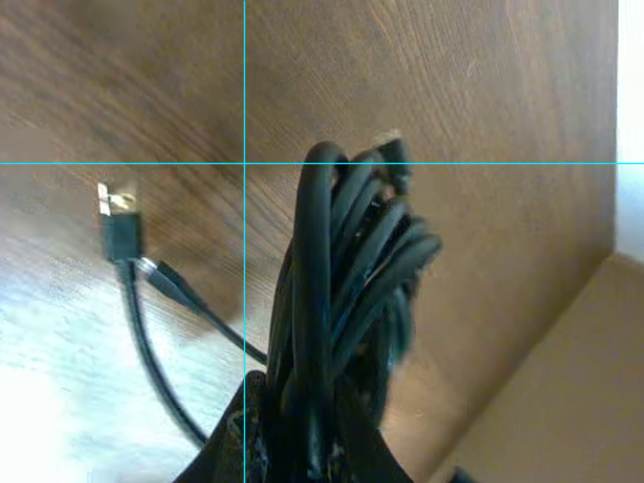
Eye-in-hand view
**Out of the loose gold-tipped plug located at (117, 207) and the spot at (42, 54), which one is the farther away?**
loose gold-tipped plug located at (117, 207)

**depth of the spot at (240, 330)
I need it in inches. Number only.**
13.4

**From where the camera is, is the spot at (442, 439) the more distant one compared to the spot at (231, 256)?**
yes

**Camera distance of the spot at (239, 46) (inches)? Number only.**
9.3

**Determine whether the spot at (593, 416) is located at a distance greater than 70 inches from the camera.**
no

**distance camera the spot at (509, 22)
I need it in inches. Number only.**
14.3

